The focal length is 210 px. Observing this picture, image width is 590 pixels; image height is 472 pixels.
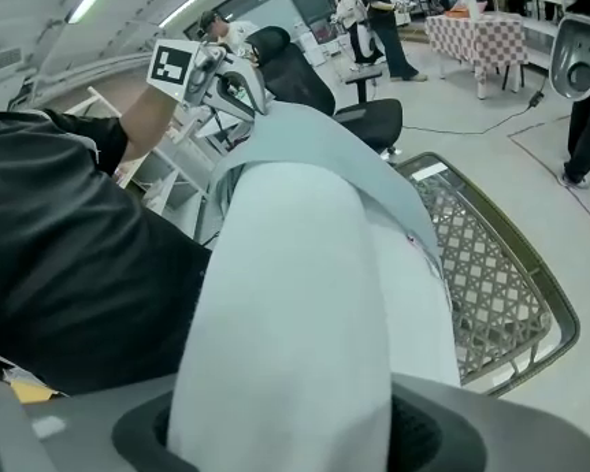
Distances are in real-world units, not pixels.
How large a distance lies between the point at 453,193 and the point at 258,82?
1.761 ft

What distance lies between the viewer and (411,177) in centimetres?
58.5

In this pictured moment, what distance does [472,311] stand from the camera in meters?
0.326

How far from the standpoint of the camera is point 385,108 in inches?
46.04

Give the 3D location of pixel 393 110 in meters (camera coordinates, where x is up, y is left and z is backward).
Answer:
(0.790, -0.598, -1.143)

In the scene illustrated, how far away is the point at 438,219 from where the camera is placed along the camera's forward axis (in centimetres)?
47.5

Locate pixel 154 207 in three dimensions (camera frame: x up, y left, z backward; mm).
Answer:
(342, 1473, -1946)

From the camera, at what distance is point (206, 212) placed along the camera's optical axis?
262.1 cm

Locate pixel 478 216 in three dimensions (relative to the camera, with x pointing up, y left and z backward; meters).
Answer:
(0.063, -0.455, -0.424)

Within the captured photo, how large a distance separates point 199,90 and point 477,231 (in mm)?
640

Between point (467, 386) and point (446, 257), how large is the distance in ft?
0.905

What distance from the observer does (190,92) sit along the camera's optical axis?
11.67 inches

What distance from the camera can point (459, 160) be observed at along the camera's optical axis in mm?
1305

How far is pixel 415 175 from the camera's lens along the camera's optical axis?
582 millimetres

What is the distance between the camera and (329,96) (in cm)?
131.4
